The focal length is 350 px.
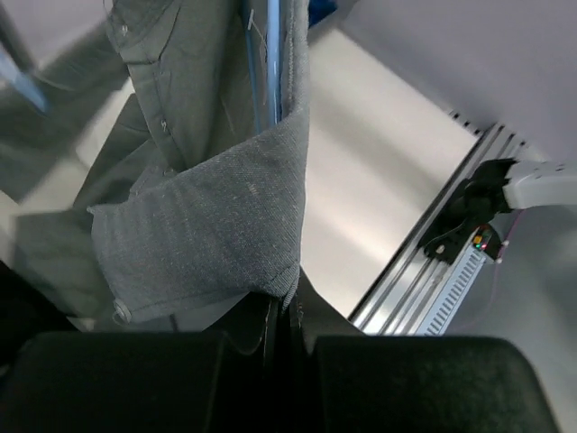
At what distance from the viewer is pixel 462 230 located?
637mm

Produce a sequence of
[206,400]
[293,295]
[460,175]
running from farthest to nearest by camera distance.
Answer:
[460,175], [293,295], [206,400]

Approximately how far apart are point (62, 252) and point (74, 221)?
0.044 meters

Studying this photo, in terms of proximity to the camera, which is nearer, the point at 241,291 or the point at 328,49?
the point at 241,291

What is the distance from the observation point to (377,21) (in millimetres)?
806

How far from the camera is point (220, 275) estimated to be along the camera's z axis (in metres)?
0.109

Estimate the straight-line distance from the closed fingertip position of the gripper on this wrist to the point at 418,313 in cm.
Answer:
49.8

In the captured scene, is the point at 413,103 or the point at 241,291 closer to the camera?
the point at 241,291

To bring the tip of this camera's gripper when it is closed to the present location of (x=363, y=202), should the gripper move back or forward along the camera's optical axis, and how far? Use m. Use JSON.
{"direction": "forward", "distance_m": 0.490}

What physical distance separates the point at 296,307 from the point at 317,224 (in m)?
0.515

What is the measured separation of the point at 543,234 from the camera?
701mm

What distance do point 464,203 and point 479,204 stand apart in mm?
29

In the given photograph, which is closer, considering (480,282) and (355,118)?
(480,282)

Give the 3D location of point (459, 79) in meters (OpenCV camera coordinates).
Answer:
(0.394, -0.325, 0.810)

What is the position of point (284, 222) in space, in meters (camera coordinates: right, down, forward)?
(-0.001, 0.001, 0.097)

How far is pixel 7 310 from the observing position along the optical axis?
1.306 feet

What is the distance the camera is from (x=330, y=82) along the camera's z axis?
28.91 inches

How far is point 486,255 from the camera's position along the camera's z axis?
2.132ft

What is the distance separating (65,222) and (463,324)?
63.5cm

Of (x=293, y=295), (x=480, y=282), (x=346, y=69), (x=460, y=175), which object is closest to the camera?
(x=293, y=295)

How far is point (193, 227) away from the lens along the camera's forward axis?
11.2 cm

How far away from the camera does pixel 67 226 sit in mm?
470

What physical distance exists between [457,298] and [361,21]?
642 millimetres

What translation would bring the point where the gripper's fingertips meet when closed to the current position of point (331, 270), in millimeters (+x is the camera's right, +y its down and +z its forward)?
(70, 63, 427)

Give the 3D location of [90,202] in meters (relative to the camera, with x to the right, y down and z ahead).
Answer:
(-0.274, -0.024, 0.480)

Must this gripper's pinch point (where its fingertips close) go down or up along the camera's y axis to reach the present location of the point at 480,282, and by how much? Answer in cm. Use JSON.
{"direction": "down", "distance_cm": 9.4}

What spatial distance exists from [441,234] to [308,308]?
612 millimetres
